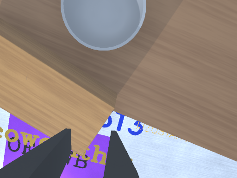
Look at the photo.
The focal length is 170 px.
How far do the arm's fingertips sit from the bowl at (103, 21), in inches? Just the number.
5.6
